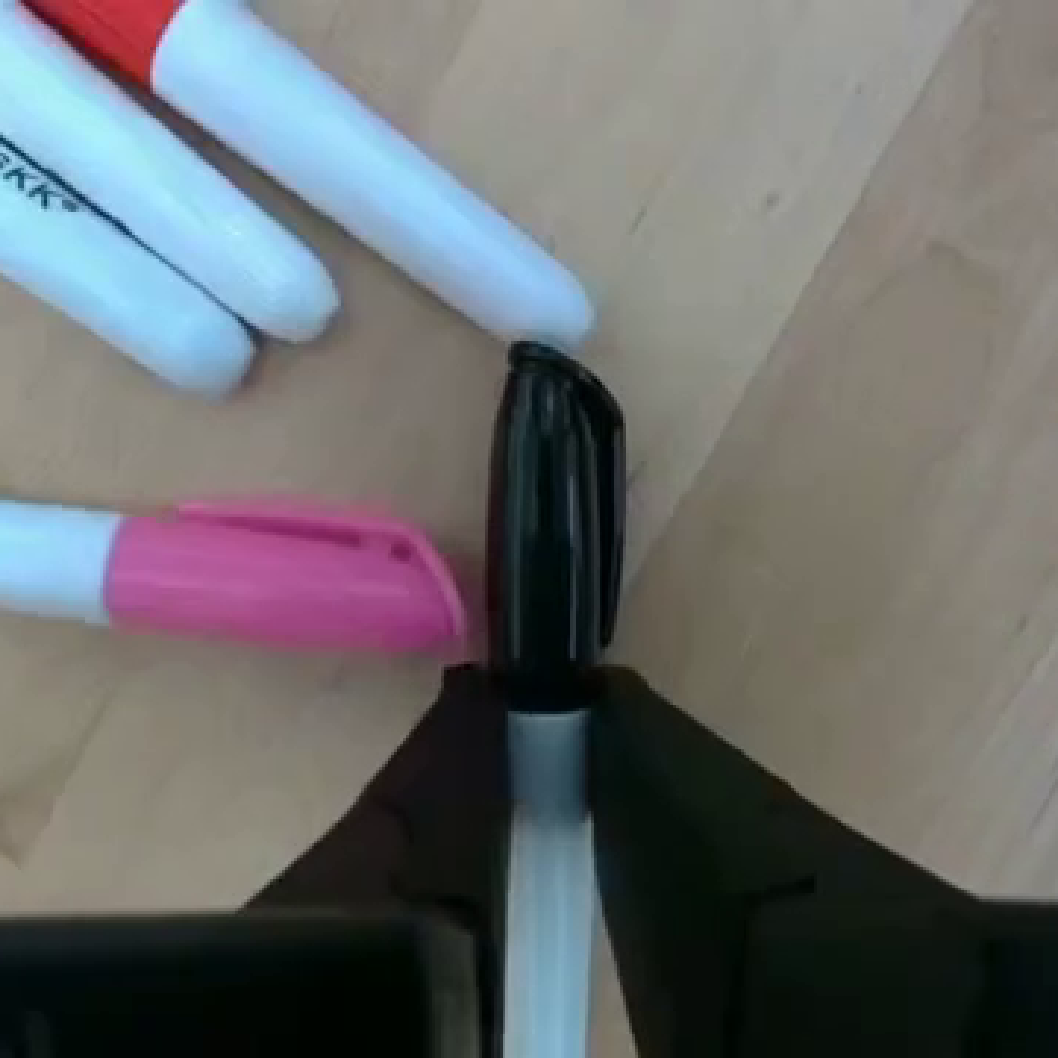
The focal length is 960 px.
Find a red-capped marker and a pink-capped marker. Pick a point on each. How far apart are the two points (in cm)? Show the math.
Red-capped marker: pixel (321, 133), depth ≈ 9.4 cm
Pink-capped marker: pixel (57, 559), depth ≈ 9.9 cm
Difference across the image ≈ 5.1 cm
Depth difference = 9.9 - 9.4 = 0.5 cm
Total distance = √(difference across the image² + depth difference²) = √(5.1² + 0.5²) = 5.1 cm
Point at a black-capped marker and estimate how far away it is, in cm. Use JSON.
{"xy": [548, 530], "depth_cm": 9.2}
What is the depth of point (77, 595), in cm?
10.0
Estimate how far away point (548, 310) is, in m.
0.098
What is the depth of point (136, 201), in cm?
9.4
